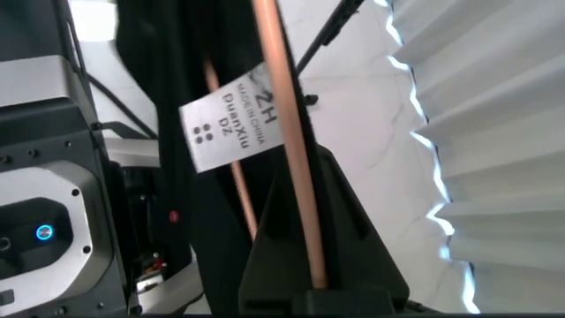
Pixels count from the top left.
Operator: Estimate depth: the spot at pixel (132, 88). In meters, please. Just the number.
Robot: 1.030
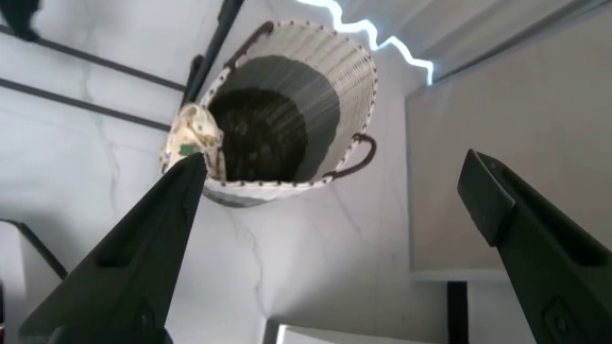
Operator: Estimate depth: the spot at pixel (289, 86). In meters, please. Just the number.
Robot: 1.007
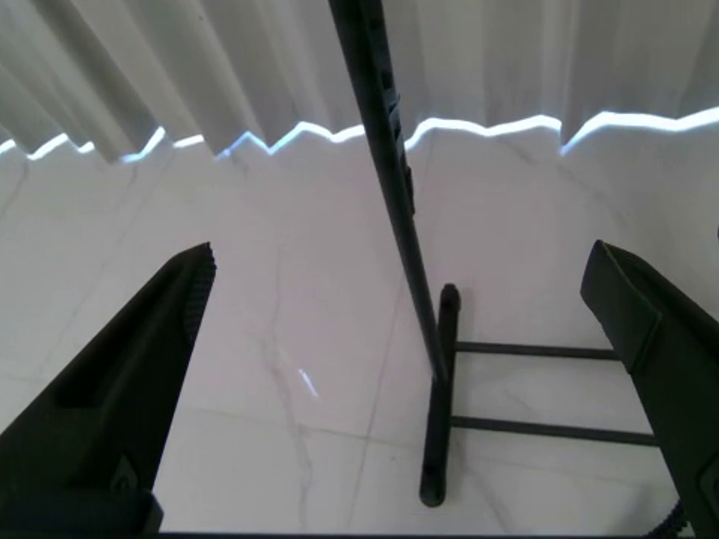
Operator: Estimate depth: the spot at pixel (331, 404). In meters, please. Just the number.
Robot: 0.903
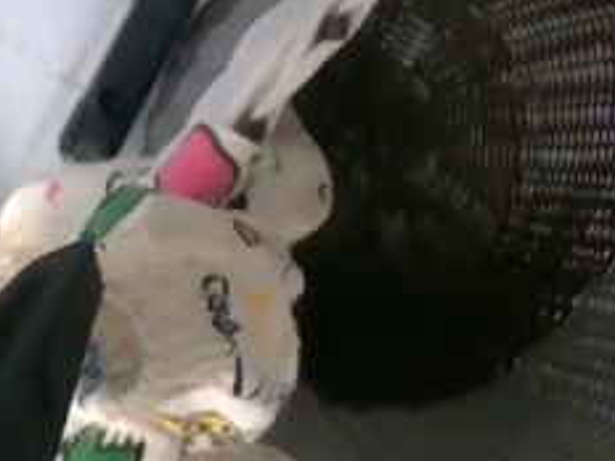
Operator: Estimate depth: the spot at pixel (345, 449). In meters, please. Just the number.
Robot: 0.443
